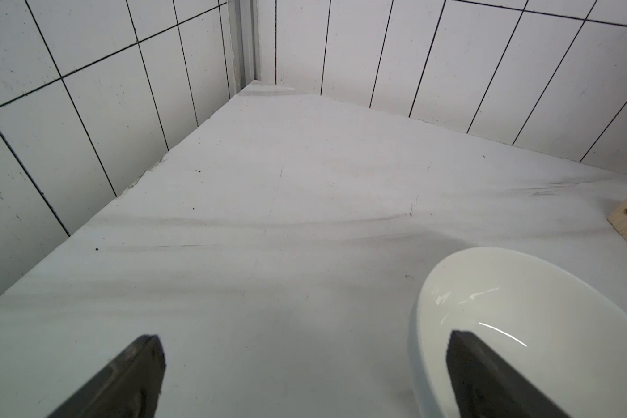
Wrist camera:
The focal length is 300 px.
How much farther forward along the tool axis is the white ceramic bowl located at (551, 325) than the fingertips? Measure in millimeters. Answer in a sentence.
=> The gripper's remaining advance to be level with the white ceramic bowl located at (551, 325) is 52 mm.
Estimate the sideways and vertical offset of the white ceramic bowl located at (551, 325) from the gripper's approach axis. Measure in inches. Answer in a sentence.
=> The in-plane displacement from the gripper axis to the white ceramic bowl located at (551, 325) amounts to 5.6 in right and 2.3 in down.
